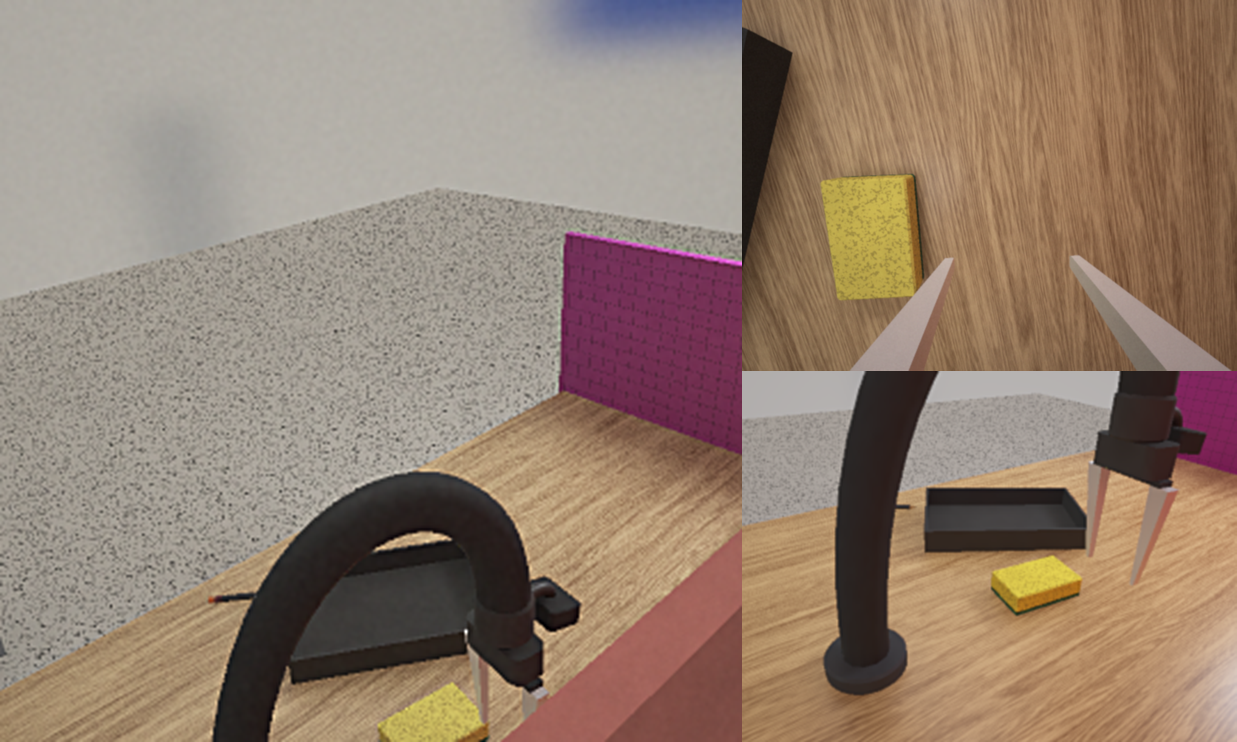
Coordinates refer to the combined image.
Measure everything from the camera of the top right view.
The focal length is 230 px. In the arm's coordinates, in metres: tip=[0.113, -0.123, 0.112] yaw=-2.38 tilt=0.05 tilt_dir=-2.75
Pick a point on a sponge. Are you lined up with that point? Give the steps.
Sponge: at (874, 236)
Going straight down, the gripper lands at: (999, 214)
Error right in the picture ≈ -0.112 m
Error up in the picture ≈ -0.008 m
Picture right, in the arm's axes = (cos(yaw), sin(yaw)) = (cos(-2.38), sin(-2.38)) = (-0.724, -0.690)
Picture up, in the arm's axes = (-sin(yaw), cos(yaw)) = (0.690, -0.724)
Move = error right × picture right + error up × picture up = -0.112 × (-0.724, -0.690) + (-0.008) × (0.690, -0.724) = (0.076, 0.083) m
New position = tip + move = (0.113, -0.123) + (0.076, 0.083) = (0.189, -0.040) m
Length of the move = √(0.076² + 0.083²) = 0.113 m
Lined up (within 0.02 m)? 0.113 ≥ 0.02, so no
